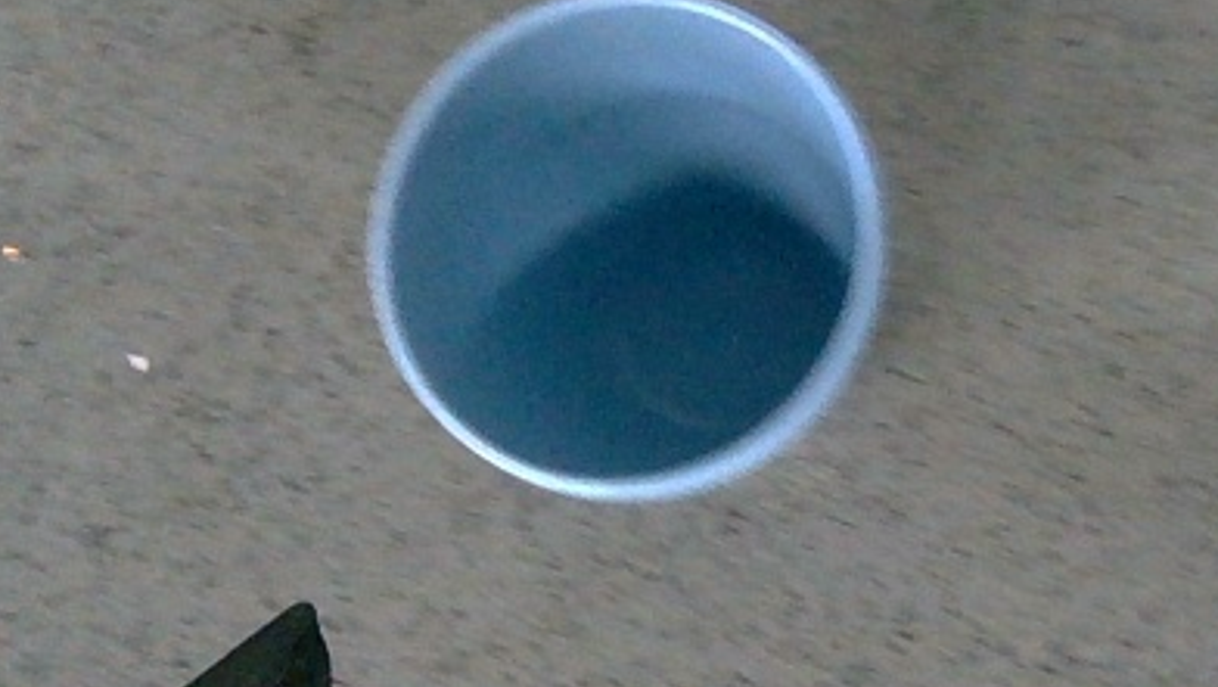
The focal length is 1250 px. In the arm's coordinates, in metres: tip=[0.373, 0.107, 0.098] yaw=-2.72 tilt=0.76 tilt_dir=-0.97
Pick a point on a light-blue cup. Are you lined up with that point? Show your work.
Light-blue cup: at (641, 324)
Going straight down, the gripper lands at: (867, 670)
Offset right in the image ≈ -0.051 m
Offset up in the image ≈ 0.075 m
Image right, in the arm's axes = (cos(yaw), sin(yaw)) = (cos(-2.72), sin(-2.72)) = (-0.912, -0.409)
Image up, in the arm's axes = (-sin(yaw), cos(yaw)) = (0.409, -0.912)
Move = offset right * image right + offset up * image up = -0.051 * (-0.912, -0.409) + 0.075 * (0.409, -0.912) = (0.077, -0.048) m
Goal = tip + move = (0.373, 0.107) + (0.077, -0.048) = (0.450, 0.059) m
Length of the move = sqrt(0.077^2 + (-0.048)^2) = 0.091 m
Lined up (within 0.02 m)? 0.091 >= 0.02, so no
